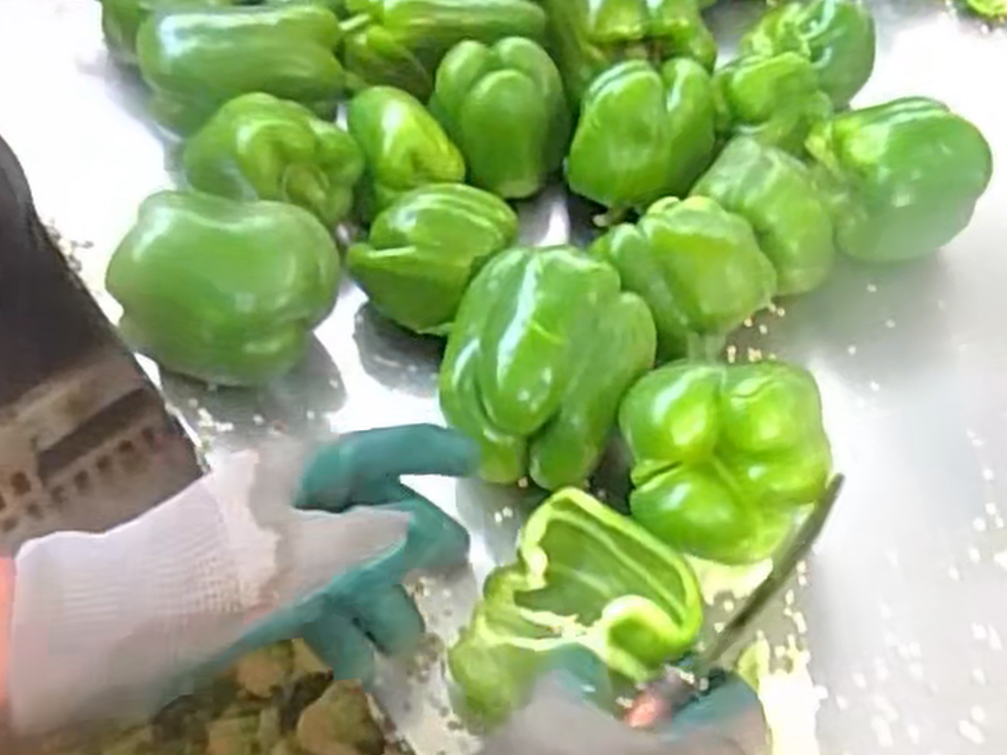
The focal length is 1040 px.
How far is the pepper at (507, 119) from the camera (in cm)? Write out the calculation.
Edge pixels: (509, 37), (509, 202)
Physical size ≈ 9.9 cm
Apparent size = 202 - 37 = 165 px
Depth = focal length * physical size / apparent size = 1040 * 9.9 / 165 = 62.4 cm
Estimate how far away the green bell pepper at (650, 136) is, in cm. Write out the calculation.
Edge pixels: (636, 59), (636, 212)
Physical size ≈ 9.1 cm
Apparent size = 212 - 59 = 153 px
Depth = focal length * physical size / apparent size = 1040 * 9.1 / 153 = 61.9 cm
